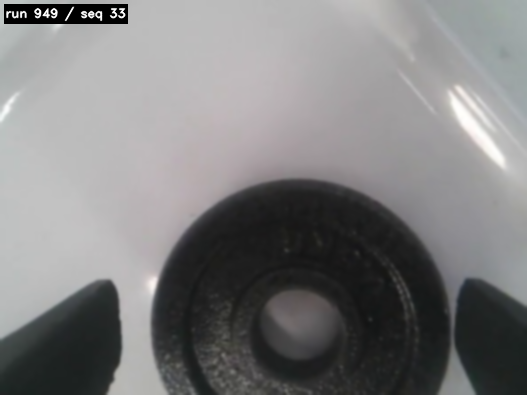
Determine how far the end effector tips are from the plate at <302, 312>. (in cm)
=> ~2.9 cm.
